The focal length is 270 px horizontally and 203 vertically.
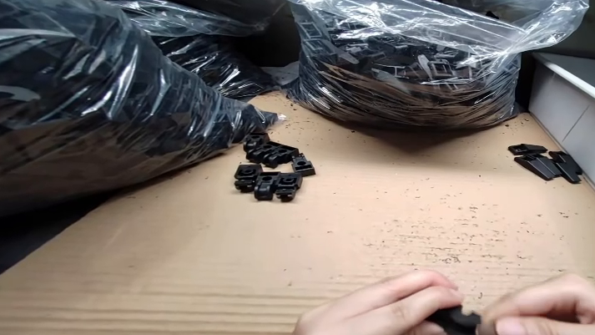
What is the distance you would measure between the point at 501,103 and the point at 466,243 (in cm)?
25.0

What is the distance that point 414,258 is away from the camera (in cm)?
19.5

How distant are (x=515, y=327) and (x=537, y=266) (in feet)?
0.329

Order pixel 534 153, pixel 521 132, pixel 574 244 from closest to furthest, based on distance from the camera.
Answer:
pixel 574 244, pixel 534 153, pixel 521 132

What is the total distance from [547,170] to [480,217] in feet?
0.448

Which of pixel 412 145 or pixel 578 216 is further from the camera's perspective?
pixel 412 145

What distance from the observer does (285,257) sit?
8.85 inches

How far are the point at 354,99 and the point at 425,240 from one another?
22.1 cm

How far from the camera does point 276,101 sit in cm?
47.1

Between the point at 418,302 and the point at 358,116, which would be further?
the point at 358,116

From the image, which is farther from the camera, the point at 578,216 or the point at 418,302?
the point at 578,216

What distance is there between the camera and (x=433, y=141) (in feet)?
1.084

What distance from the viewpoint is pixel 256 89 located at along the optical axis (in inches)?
19.18

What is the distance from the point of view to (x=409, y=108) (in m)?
0.263

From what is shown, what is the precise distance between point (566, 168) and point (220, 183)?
390 millimetres

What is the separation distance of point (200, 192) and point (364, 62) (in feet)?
0.721

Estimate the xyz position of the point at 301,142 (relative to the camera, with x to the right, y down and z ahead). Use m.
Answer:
(0.005, -0.042, 0.364)

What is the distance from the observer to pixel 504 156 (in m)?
0.275

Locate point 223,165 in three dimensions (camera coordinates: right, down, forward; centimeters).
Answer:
(-6.9, -0.3, 34.1)

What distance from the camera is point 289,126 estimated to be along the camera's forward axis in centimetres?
40.0

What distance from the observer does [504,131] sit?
1.077 feet

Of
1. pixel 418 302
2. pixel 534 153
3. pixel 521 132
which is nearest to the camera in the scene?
pixel 418 302

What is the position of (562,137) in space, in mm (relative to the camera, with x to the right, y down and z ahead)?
(351, -60, 263)
